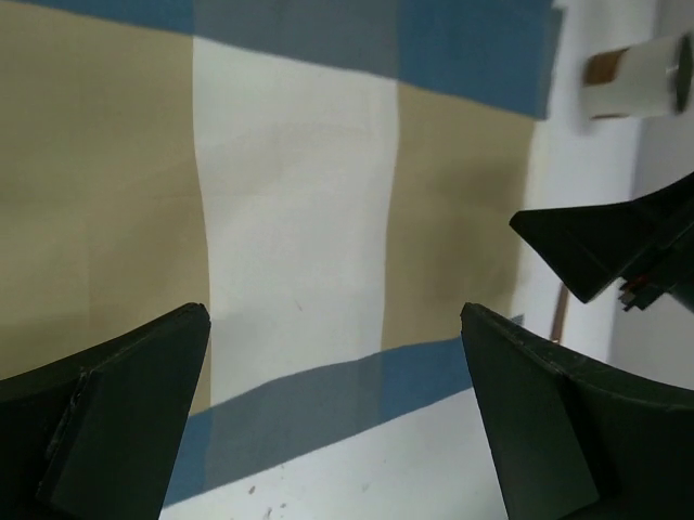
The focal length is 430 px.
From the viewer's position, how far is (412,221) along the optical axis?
1.006 feet

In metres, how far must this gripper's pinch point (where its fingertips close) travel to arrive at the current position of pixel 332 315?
0.131

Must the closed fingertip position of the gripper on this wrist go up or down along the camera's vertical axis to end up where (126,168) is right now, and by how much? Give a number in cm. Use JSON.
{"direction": "up", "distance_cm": 6.1}

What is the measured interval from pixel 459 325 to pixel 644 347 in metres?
0.472

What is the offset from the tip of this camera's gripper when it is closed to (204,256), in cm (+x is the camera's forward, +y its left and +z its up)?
(7.1, 7.0, 2.1)

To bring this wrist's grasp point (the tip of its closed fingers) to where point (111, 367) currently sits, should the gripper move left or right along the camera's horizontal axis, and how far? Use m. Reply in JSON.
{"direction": "left", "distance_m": 0.045}

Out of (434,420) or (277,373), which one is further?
(434,420)

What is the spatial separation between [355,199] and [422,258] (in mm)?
82

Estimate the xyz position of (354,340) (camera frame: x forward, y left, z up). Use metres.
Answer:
(0.297, -0.003, -0.052)

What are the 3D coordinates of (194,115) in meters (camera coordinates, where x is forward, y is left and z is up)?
(0.206, 0.076, 0.074)

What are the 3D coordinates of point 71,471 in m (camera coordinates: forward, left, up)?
(0.077, 0.051, -0.038)

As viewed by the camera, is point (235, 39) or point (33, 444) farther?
point (235, 39)

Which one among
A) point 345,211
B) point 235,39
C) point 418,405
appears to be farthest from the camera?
point 418,405

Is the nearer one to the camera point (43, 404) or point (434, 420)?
point (43, 404)

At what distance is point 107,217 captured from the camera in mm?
191

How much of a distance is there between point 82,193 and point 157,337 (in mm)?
111

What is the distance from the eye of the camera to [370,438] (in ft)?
1.094

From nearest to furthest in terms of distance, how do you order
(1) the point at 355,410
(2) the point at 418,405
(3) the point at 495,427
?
(3) the point at 495,427 → (1) the point at 355,410 → (2) the point at 418,405

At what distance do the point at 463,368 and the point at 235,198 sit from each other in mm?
264

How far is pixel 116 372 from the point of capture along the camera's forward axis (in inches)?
3.60

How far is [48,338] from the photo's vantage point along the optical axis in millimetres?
183

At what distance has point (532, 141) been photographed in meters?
0.381

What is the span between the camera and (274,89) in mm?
225

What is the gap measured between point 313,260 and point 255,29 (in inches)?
5.05

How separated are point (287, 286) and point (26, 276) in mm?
125

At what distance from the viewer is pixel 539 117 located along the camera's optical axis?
0.382 m

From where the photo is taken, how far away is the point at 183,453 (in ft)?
0.769
